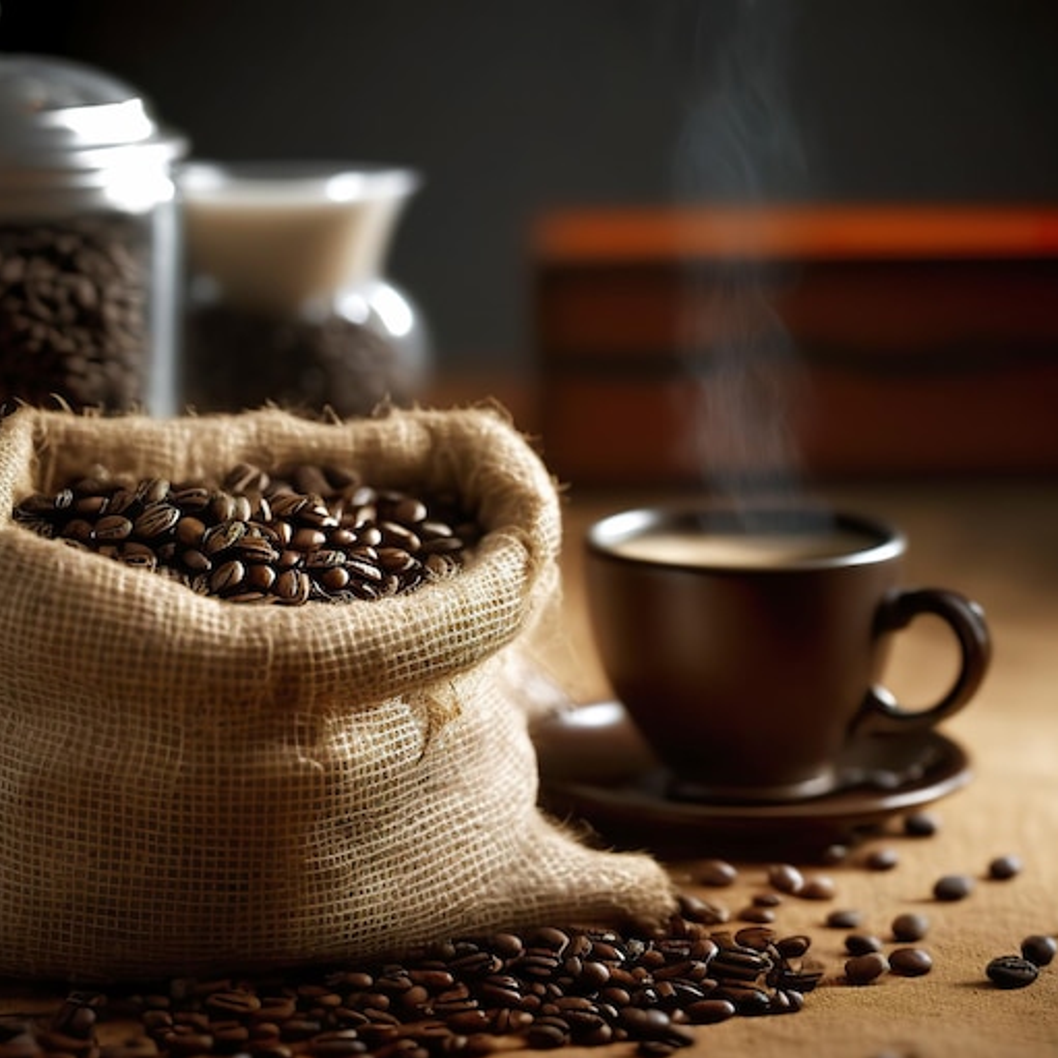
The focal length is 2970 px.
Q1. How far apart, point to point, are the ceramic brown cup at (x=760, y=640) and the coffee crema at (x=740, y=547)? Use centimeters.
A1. 6.2

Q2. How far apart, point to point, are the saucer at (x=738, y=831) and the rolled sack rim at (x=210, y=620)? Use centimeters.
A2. 17.6

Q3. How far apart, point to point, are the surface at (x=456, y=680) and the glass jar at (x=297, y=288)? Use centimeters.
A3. 35.7

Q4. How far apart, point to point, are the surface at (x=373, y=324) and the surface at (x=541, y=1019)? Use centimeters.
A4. 42.7

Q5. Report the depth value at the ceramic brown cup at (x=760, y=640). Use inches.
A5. 30.8

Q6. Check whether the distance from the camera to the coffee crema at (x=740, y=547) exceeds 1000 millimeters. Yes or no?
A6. No.

